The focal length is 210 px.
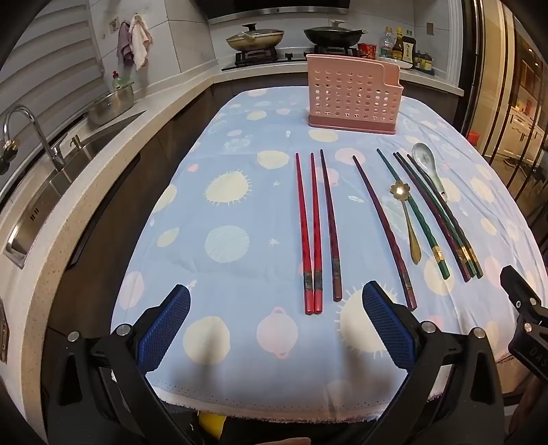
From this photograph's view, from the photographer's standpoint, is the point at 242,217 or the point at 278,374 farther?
the point at 242,217

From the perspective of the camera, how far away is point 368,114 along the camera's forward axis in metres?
0.34

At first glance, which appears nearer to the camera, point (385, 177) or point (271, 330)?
point (271, 330)

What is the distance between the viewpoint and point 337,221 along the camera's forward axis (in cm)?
22.9

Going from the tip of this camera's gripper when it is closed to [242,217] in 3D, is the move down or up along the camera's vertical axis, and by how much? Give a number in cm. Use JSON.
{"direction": "up", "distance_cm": 4.1}

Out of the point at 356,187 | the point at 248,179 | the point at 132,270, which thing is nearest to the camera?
the point at 132,270

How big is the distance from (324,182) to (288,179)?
0.05m

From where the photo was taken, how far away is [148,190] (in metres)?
0.45

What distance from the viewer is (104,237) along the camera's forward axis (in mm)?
298

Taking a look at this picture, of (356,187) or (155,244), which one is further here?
(356,187)

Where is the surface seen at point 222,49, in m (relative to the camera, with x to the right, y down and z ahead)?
(-0.360, -1.191, 1.052)

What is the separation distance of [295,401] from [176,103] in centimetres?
70.9

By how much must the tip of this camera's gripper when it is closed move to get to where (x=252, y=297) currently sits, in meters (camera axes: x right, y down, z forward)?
(-0.019, 0.033, 0.051)

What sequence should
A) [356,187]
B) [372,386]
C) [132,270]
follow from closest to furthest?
[372,386]
[132,270]
[356,187]

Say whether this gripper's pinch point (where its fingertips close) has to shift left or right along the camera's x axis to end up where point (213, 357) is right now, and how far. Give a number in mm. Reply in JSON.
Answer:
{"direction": "left", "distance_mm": 51}

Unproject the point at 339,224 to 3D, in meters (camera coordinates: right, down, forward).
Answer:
(0.071, 0.002, 0.225)

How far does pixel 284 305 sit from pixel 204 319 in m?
0.07

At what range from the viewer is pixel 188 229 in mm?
243

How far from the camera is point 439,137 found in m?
0.35

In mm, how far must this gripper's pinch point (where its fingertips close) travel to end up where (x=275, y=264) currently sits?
72

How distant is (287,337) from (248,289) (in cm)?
5.8

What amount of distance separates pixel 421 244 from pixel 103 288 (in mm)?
494

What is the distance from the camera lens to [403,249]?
0.636ft

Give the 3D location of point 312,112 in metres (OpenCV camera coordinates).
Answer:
(0.074, -0.213, 0.366)

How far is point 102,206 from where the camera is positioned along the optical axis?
28.8 cm

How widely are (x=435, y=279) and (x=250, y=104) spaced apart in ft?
1.85

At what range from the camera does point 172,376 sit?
134 mm
